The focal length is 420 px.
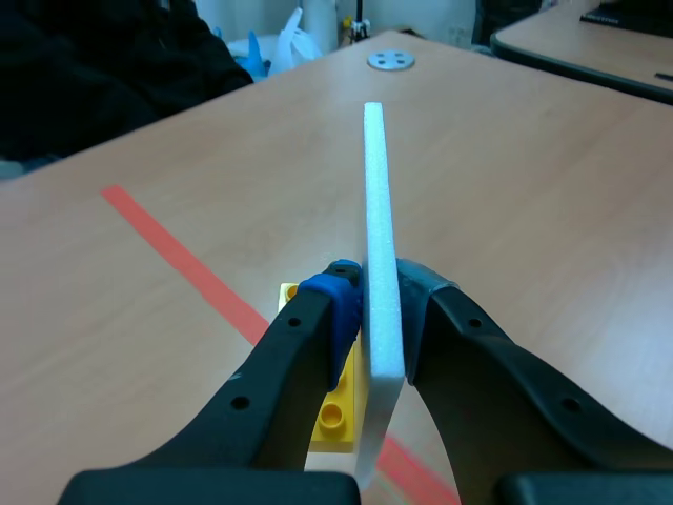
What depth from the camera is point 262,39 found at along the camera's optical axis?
6.063ft

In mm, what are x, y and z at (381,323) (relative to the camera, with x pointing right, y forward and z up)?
(9, 93, -14)

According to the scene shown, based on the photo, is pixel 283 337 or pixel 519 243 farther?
pixel 519 243

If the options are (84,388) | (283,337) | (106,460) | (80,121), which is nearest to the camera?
(283,337)

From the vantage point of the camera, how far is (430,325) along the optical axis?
10.2 cm

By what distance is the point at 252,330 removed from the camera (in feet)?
0.94

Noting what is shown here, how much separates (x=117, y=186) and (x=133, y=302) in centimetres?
15.1

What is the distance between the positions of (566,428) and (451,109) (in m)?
0.48

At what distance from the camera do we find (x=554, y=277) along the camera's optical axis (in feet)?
1.02

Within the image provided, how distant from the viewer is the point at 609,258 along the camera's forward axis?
323 mm

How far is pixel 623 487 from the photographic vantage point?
47 mm

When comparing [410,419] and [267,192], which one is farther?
[267,192]

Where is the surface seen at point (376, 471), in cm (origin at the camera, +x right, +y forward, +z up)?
(2.0, 22.5, -11.6)

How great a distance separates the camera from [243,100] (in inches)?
19.94

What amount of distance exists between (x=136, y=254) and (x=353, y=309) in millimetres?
284

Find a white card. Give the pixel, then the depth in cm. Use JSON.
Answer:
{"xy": [372, 188], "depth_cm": 12.2}

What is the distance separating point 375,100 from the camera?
1.662ft

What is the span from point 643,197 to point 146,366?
0.44 metres

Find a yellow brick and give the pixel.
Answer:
(333, 415)
